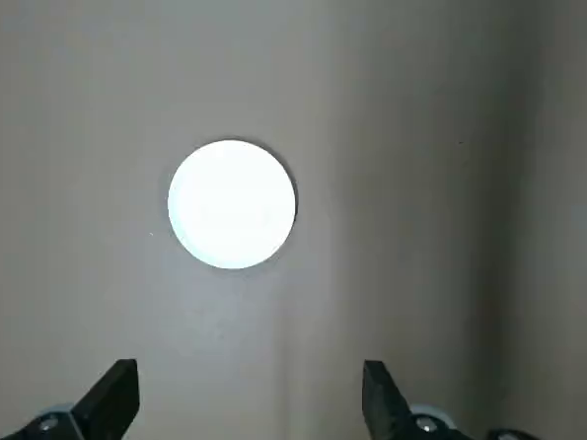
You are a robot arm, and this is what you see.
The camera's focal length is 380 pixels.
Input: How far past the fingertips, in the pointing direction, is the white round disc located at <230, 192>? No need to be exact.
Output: Roughly 0.42 meters
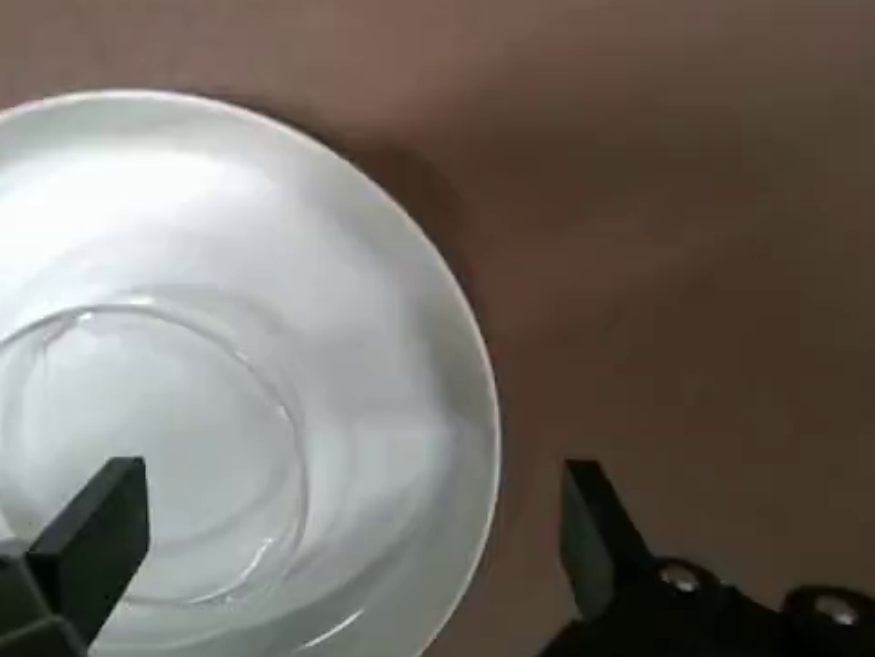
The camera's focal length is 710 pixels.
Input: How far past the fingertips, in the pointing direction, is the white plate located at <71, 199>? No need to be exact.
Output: Roughly 0.03 meters
